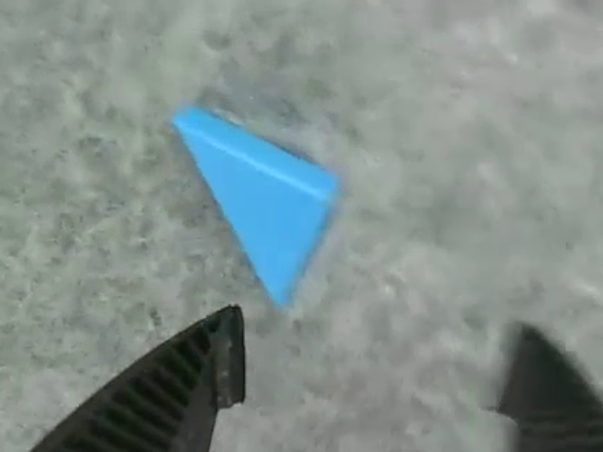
Camera-to-light blue triangle near <264, 199> range? Roughly 5 in from the viewpoint.
Camera-to-pixel <291, 440> range? Roughly 7 in from the viewpoint.
Camera-to-pixel <559, 292> range? Roughly 6 in from the viewpoint.
Camera-to-pixel <67, 278> range? Roughly 6 in from the viewpoint.
Camera-to-pixel <476, 321> range? Roughly 6 in from the viewpoint.
Camera-to-pixel <472, 126> range? Roughly 5 in from the viewpoint.
